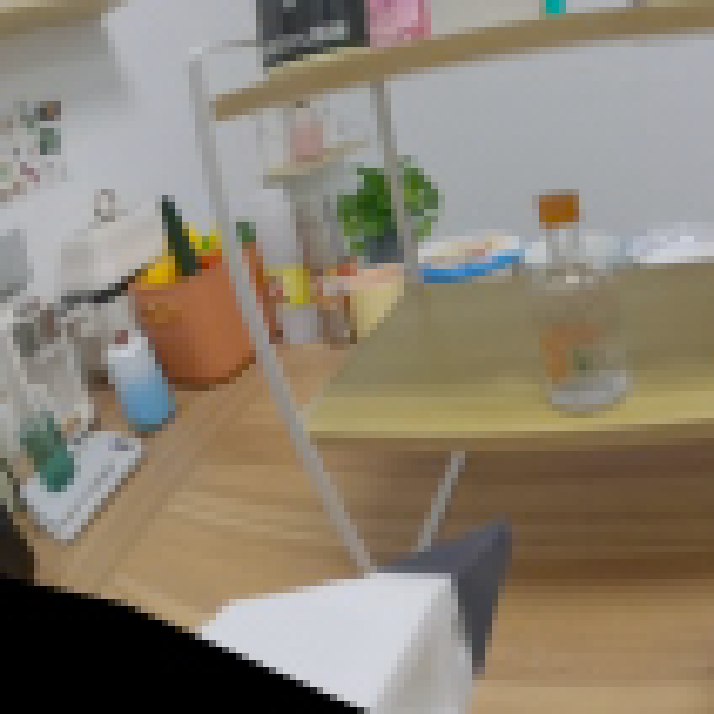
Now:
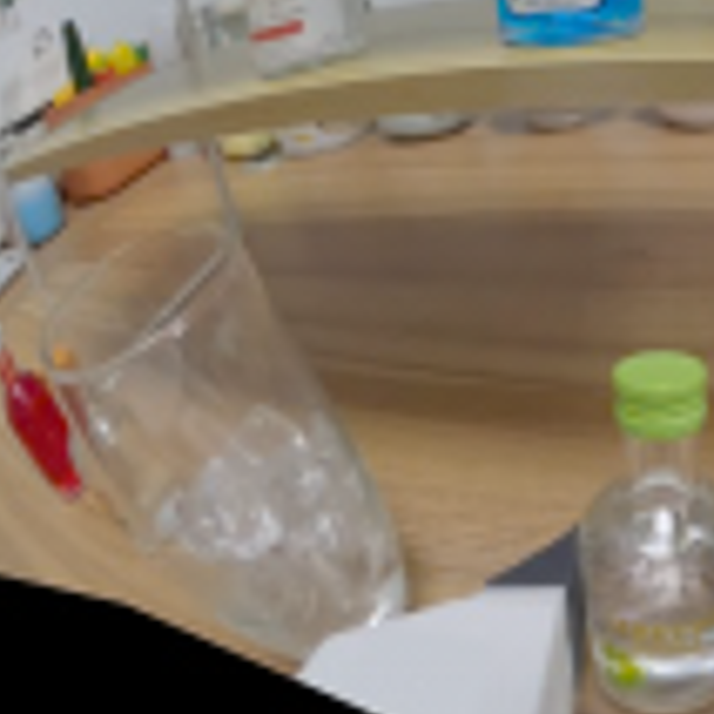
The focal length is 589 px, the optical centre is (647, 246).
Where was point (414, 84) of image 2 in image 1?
out of view
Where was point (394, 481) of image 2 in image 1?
out of view
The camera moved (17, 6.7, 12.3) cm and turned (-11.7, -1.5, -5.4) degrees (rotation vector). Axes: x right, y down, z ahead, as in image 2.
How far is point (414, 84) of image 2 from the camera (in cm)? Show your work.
In image 1: out of view, so can't triangulate
Estimated depth ≈ 12.8 cm
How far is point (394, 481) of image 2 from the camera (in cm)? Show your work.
In image 1: out of view, so can't triangulate
Estimated depth ≈ 21.1 cm
